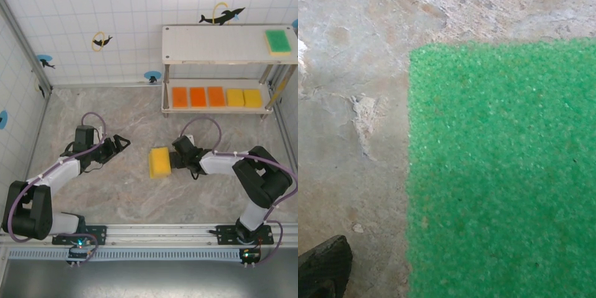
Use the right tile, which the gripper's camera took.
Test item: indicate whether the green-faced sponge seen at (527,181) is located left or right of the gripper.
Right

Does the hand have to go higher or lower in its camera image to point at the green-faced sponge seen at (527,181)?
Up

